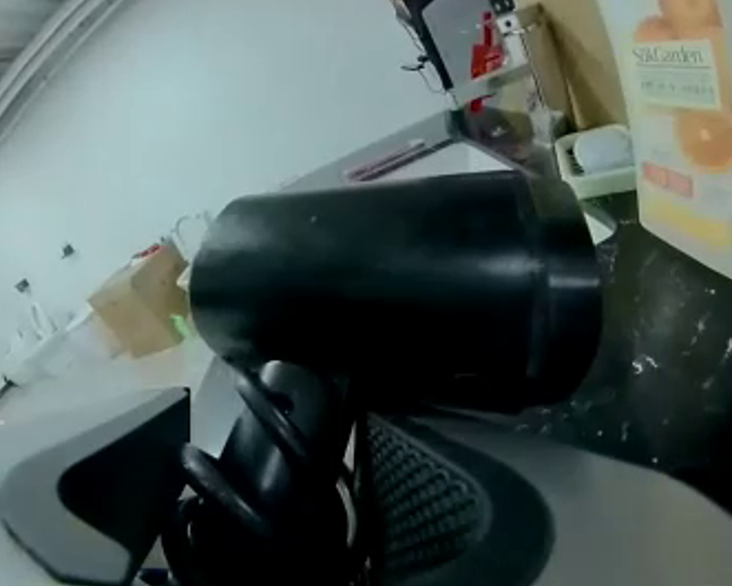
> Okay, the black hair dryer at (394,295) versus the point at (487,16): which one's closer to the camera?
black hair dryer at (394,295)
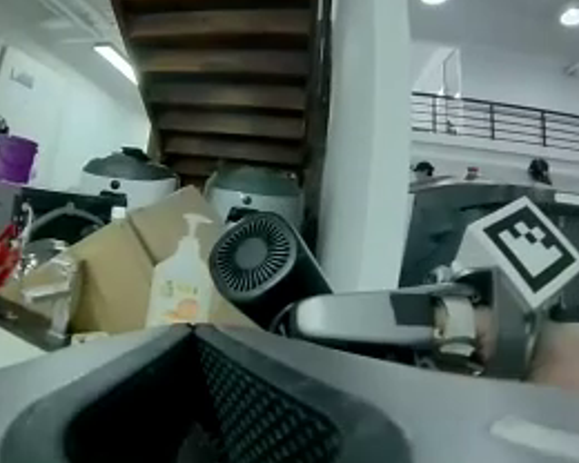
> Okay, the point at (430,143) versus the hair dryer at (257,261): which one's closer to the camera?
hair dryer at (257,261)
